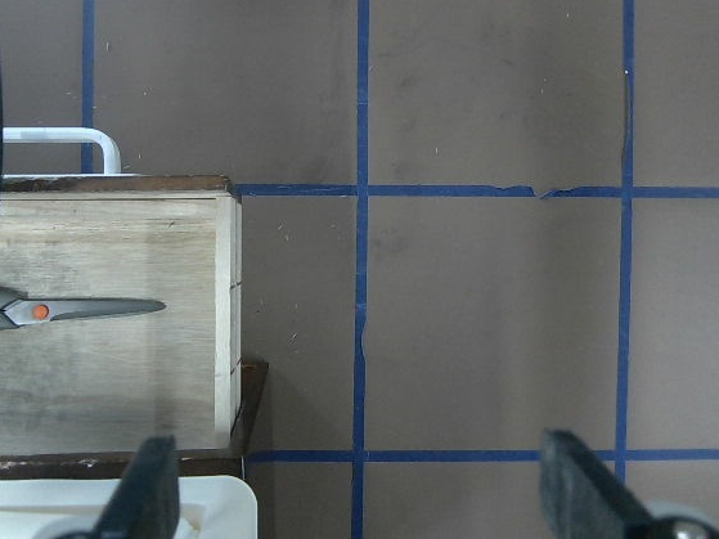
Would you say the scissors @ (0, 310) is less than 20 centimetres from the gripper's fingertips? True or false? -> false
